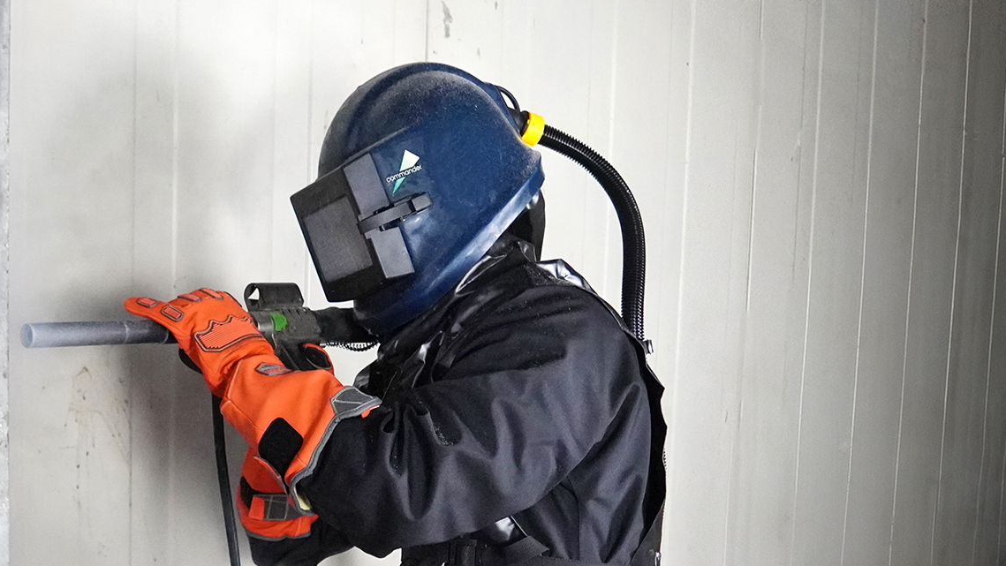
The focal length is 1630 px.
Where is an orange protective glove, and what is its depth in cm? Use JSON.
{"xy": [256, 385], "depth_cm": 238.6}
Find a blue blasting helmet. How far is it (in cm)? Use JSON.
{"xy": [414, 191], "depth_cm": 244.5}
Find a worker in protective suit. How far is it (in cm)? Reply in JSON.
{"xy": [478, 541], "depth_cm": 251.5}
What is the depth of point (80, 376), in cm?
280.0
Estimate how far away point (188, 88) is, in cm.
288.2
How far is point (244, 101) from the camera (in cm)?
297.9
